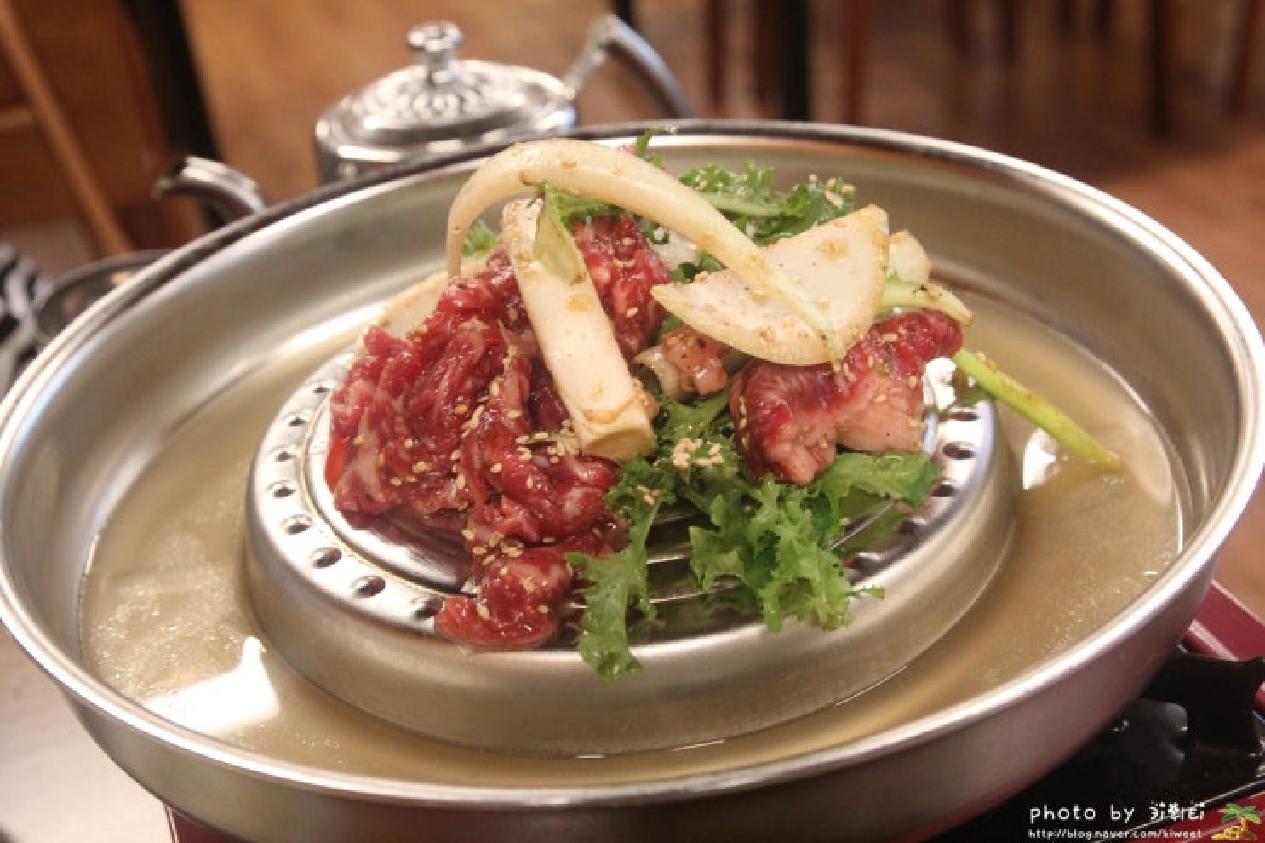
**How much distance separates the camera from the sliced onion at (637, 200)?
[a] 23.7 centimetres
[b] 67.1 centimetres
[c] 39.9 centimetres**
c

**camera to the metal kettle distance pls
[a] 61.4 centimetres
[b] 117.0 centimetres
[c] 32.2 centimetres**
a

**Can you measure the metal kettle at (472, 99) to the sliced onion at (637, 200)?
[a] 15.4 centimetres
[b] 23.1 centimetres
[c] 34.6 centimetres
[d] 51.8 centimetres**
b

